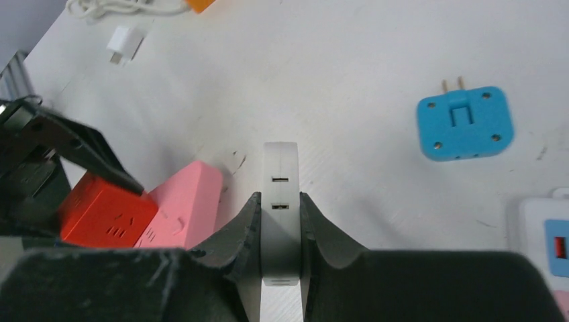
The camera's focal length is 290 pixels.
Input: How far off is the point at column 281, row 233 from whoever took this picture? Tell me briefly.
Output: Looking through the camera, the point at column 281, row 233 is about 10.1 cm away.
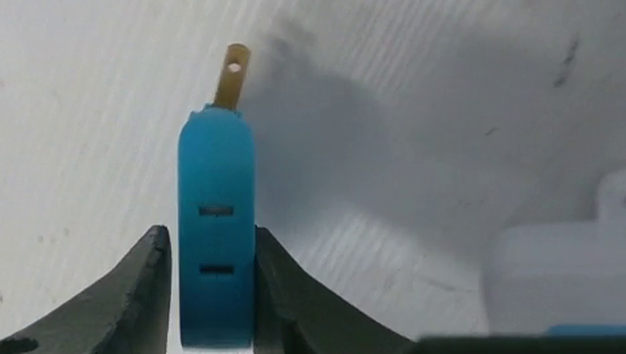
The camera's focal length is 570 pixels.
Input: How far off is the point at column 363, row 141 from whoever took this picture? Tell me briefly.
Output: Looking through the camera, the point at column 363, row 141 is about 16.9 cm away.
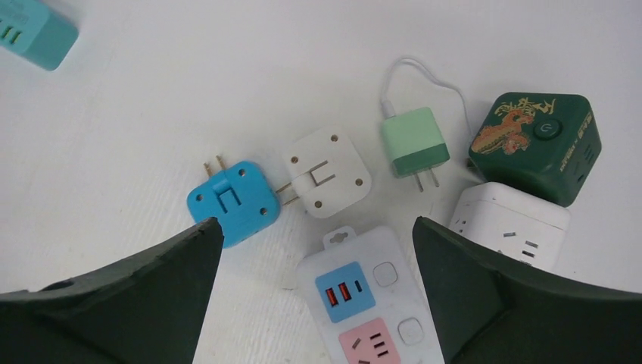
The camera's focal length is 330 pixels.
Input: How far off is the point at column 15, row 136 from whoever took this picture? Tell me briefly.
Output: Looking through the camera, the point at column 15, row 136 is about 29.6 cm away.
